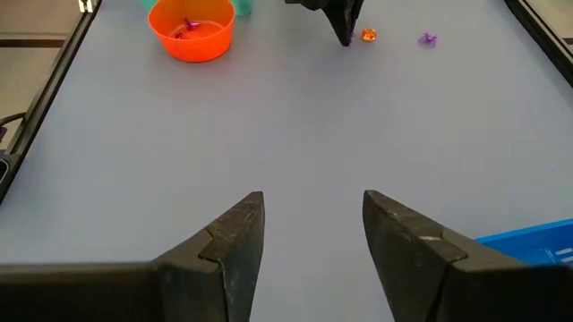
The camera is 28.4 centimeters above the tabletop.
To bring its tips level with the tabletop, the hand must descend 18.2 centimeters.
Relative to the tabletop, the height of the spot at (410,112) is 0.0 centimeters.
